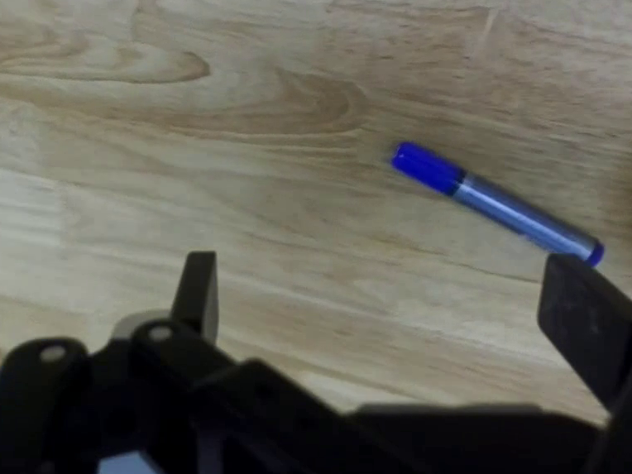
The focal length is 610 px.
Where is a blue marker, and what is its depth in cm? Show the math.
Position in the image: (498, 204)
Opposite edges: (395, 150), (600, 259)
Span in pixels = sqrt((600 - 395)^2 + (259 - 150)^2) = 232 px
True span: about 12.8 cm
Distance from the camera = focal length * true span / span in pixels = 610 * 12.8 / 232 = 33.7 cm
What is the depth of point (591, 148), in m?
0.33
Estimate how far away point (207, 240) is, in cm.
40.3
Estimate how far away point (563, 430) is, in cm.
9.3
